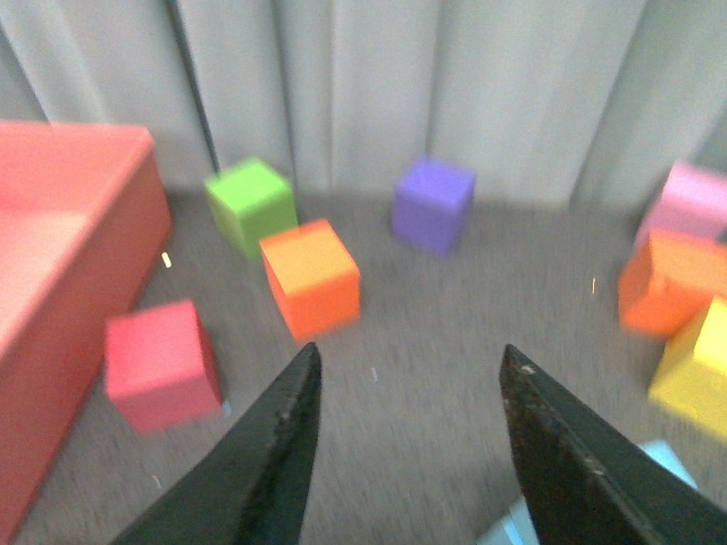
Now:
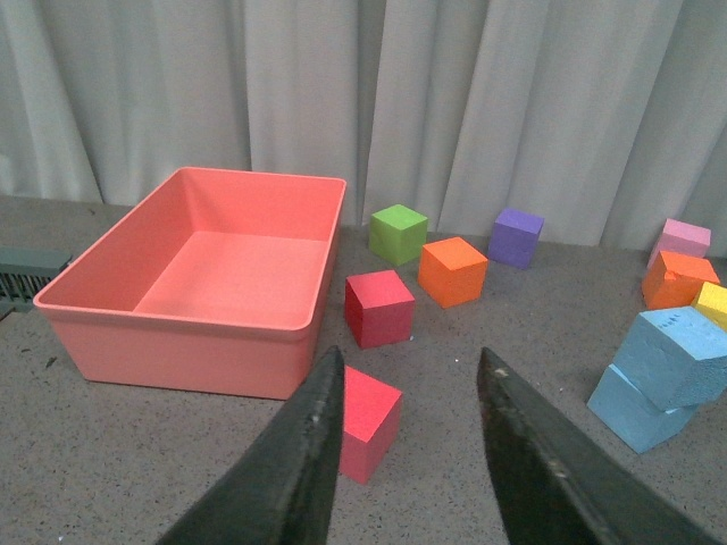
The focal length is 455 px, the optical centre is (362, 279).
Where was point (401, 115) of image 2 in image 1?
[230, 12]
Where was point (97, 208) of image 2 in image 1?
out of view
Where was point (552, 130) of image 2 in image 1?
[490, 27]
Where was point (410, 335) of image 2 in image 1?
[226, 398]
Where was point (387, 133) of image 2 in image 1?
[217, 45]
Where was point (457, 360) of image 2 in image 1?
hidden
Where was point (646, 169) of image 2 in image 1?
[647, 89]
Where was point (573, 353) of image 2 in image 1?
[479, 426]
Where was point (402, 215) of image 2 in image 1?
[253, 180]
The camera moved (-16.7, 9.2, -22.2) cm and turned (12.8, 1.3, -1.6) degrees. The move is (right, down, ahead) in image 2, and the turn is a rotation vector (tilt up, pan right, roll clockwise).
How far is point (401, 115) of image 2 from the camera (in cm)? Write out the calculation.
Same point in image 1: (230, 12)
Lens distortion: small
Without the rotation = (230, 12) rotated by (-12.8, -1.3, 1.6) degrees = (238, 130)
Disparity in x = 238 - 401 = -163 px
Pixels from centre = 238 - 362 = -124 px
Depth = (focal length * move right - pixels from centre * move ahead) / disparity = (455 * (-16.7) - (-124) * (-22.2)) / (-163) = (-7598.5 - 2752.8) / (-163) = -10351.3 / (-163) = 63.5 cm
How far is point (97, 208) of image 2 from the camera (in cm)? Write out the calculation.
Same point in image 1: out of view, so can't triangulate
Estimated depth ≈ 75.0 cm
